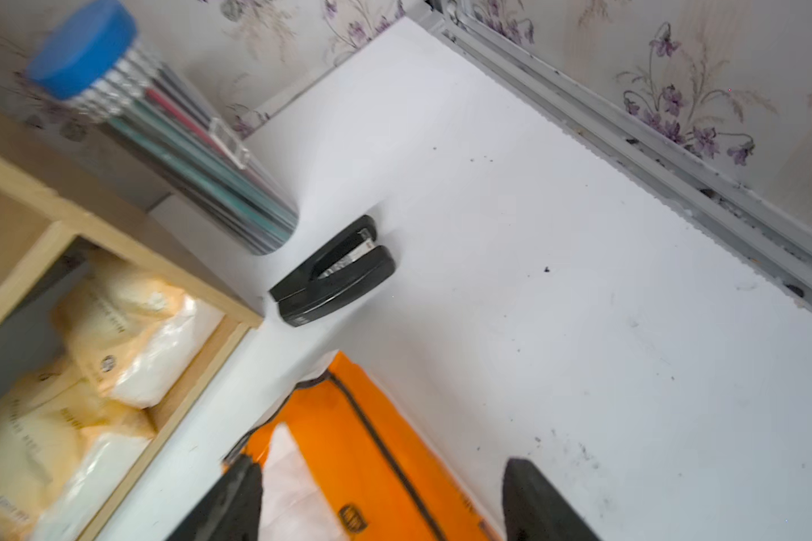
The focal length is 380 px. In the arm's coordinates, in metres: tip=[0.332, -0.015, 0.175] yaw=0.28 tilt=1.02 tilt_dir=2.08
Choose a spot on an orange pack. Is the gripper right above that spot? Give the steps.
Orange pack: at (392, 483)
Spot straight below the gripper: (451, 488)
Gap right in the picture ≈ -0.025 m
Gap up in the picture ≈ 0.002 m
Picture right, in the arm's axes = (cos(yaw), sin(yaw)) = (cos(0.28), sin(0.28)) = (0.961, 0.276)
Picture up, in the arm's axes = (-sin(yaw), cos(yaw)) = (-0.276, 0.961)
Move = gap right · picture right + gap up · picture up = -0.025 · (0.961, 0.276) + 0.002 · (-0.276, 0.961) = (-0.025, -0.005) m
Goal = tip + move = (0.332, -0.015) + (-0.025, -0.005) = (0.307, -0.020) m
Distance to move = √((-0.025)² + (-0.005)²) = 0.025 m
Lined up (within 0.02 m)? 0.025 ≥ 0.02, so no
